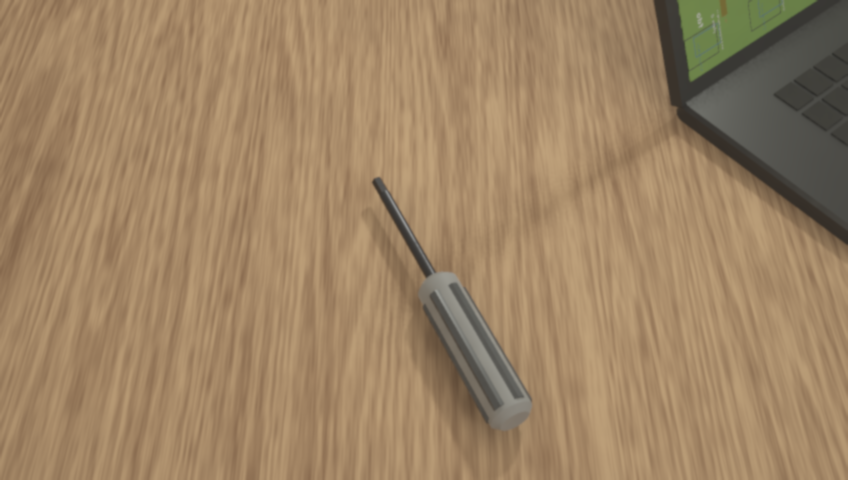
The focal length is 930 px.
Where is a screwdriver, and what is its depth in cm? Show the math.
Location: (465, 335)
Opposite edges: (425, 313), (467, 290)
Size in pixels = √((467 − 425)² + (313 − 290)²) = 48 px
Physical size ≈ 2.2 cm
Depth = focal length × physical size / size in pixels = 930 × 2.2 / 48 = 42.6 cm
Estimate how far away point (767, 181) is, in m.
0.487
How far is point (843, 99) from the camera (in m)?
0.517
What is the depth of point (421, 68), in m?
0.530
